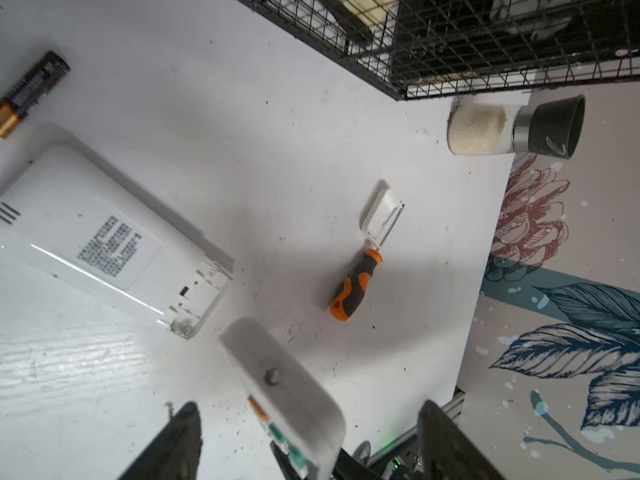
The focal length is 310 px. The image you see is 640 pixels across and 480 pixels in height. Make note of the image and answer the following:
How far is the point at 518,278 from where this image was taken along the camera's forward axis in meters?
0.666

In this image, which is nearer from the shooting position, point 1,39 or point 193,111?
point 1,39

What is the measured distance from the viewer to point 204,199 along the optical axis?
20.7 centimetres

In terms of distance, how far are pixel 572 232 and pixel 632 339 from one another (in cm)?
18.9

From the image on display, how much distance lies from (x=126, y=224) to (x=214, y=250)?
66 millimetres

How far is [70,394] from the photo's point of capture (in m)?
0.174

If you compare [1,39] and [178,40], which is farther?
[178,40]

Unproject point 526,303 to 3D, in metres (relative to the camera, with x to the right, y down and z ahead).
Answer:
(0.424, 0.122, 0.654)

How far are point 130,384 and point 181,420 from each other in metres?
0.150

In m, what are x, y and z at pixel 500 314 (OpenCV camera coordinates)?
(0.391, 0.152, 0.686)

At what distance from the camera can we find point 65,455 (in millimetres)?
179

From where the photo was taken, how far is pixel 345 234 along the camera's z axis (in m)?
0.317

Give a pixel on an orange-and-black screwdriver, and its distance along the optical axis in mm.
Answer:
[355, 285], 314 mm

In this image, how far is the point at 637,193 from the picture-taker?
550mm

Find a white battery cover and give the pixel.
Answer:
(383, 212)

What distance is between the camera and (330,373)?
34.9 centimetres

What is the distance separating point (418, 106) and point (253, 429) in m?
0.363

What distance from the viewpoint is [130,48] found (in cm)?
16.1
